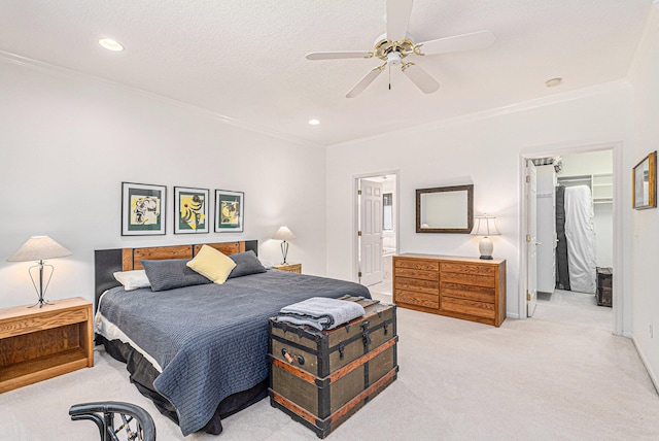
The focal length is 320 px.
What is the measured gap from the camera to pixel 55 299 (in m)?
3.06

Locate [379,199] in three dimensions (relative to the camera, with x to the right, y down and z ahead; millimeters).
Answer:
(1011, -427, 6539)

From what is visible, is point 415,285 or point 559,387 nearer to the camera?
point 559,387

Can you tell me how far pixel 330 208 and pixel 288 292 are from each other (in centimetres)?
332

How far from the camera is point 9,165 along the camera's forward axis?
2850 mm

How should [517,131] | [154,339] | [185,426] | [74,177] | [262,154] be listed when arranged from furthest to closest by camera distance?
[262,154], [517,131], [74,177], [154,339], [185,426]

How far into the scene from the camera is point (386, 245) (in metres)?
8.07

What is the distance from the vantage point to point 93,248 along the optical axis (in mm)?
3303

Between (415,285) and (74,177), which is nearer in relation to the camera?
(74,177)

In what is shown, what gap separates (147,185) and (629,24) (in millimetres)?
4633

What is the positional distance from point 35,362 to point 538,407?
13.3 feet

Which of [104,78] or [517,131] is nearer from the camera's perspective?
[104,78]

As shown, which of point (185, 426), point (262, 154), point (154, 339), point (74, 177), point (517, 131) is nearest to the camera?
point (185, 426)

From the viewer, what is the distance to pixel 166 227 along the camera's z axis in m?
3.85

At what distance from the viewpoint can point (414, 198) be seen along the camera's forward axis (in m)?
5.06

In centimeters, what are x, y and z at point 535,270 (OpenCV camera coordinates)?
(308, 74, 482)

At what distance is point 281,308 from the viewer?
98.1 inches

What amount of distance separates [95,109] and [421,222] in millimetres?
4307

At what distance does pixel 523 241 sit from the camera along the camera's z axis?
4.11 m

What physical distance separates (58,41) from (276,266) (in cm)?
341

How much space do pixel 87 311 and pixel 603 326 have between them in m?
5.47

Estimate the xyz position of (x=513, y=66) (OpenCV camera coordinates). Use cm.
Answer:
(174, -146, 305)

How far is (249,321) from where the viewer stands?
2.25 meters
